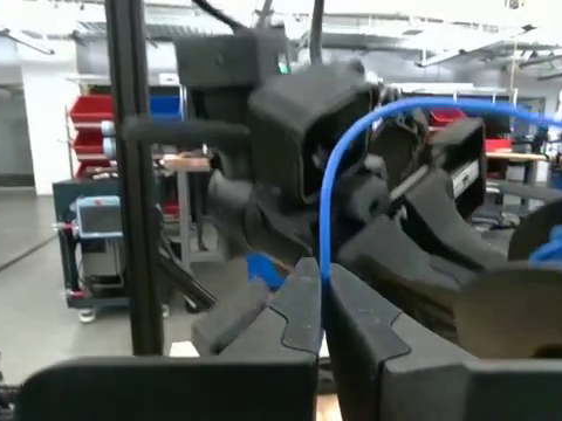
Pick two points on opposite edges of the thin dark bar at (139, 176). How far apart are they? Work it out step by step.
Physical size ≈ 3.8 cm
Edges: (119, 178), (152, 176)
Size in the image = √((152 - 119)² + (178 - 176)²) = 33 px
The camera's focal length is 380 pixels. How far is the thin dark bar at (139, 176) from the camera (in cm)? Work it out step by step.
Depth = focal length · physical size / size in the image = 380 · 3.8 / 33 = 43.8 cm
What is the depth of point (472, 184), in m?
0.213
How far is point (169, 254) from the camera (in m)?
0.498
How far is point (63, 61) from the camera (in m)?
4.856
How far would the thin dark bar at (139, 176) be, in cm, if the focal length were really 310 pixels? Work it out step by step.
Depth = focal length · physical size / size in the image = 310 · 3.8 / 33 = 35.7 cm
